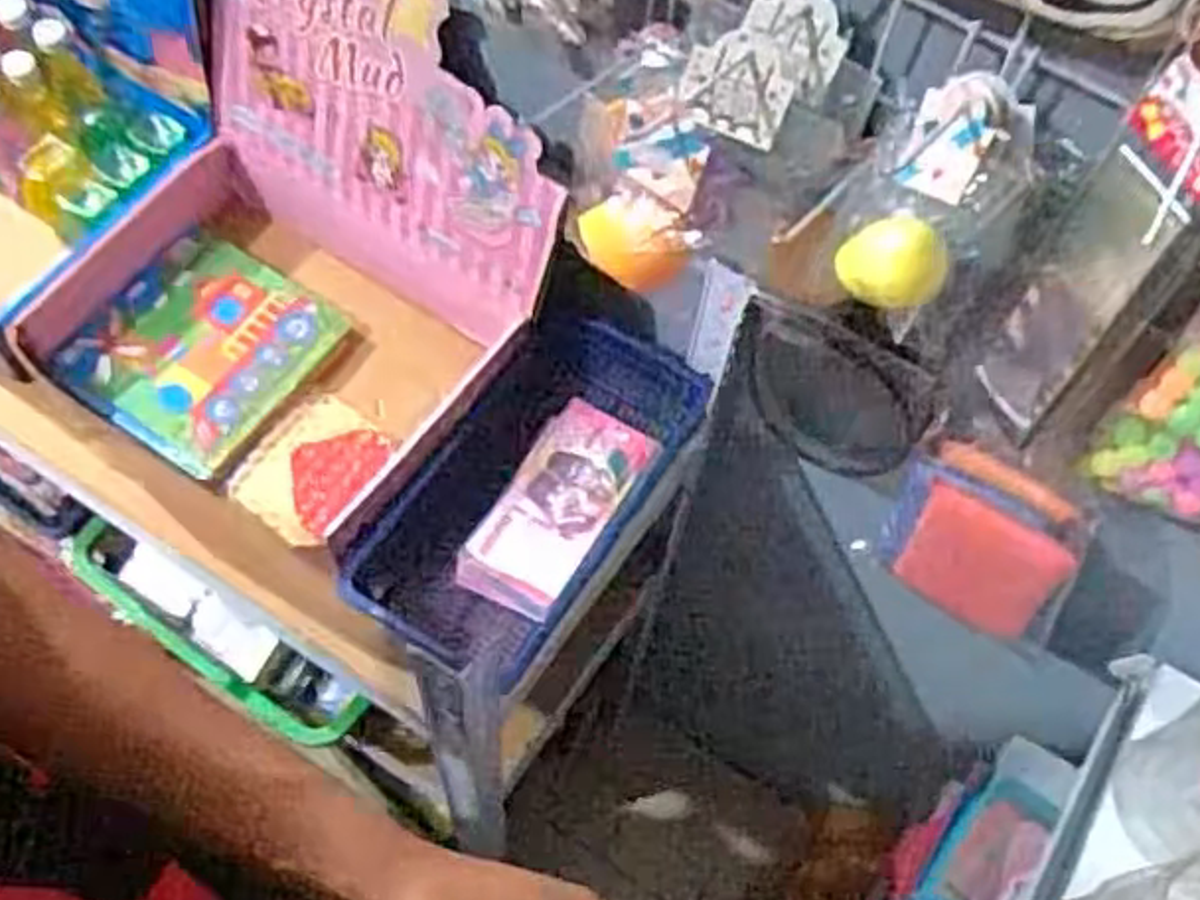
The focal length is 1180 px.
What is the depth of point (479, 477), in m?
0.741
